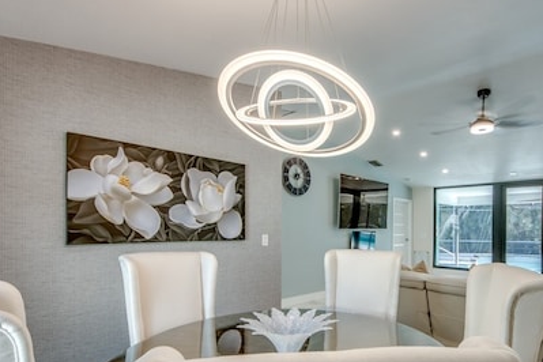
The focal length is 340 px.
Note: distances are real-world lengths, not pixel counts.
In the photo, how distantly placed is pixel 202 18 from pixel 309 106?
169 centimetres

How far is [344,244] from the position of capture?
234 inches

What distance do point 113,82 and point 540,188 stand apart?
25.1ft

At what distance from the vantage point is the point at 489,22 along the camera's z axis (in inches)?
78.6

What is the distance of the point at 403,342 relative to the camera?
1.42 m

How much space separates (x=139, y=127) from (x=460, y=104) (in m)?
2.92

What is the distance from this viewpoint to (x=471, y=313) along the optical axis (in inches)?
49.6

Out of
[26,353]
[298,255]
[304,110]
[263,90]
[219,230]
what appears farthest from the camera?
[298,255]

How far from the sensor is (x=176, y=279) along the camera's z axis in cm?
206

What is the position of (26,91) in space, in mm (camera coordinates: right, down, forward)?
(-1441, -508, 2433)

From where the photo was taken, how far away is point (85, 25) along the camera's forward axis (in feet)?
7.63

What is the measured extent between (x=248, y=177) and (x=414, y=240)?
6352mm

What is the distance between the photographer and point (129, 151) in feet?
8.82

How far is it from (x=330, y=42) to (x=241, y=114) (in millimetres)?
1048

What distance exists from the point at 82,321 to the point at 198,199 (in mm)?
1153

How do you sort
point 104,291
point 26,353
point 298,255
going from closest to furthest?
point 26,353 < point 104,291 < point 298,255

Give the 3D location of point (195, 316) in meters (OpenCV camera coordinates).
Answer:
(-0.44, 0.82, 2.06)

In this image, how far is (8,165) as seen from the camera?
7.62ft

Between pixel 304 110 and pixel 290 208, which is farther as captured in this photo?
pixel 290 208

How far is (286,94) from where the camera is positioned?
3517mm

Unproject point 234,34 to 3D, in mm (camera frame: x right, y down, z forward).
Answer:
(-200, -906, 2376)

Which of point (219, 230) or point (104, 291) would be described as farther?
point (219, 230)
